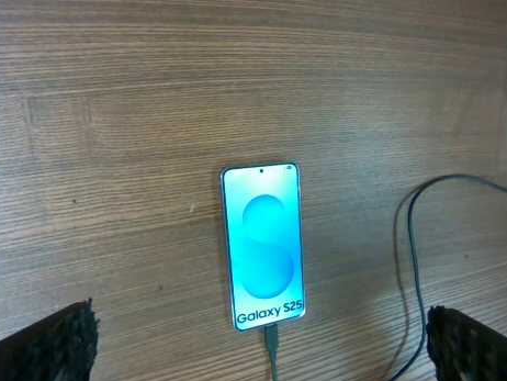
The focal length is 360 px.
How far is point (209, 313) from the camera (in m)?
0.31
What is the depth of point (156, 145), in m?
0.28
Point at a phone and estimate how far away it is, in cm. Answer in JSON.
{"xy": [260, 187], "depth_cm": 30.5}
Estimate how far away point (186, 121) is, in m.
0.28
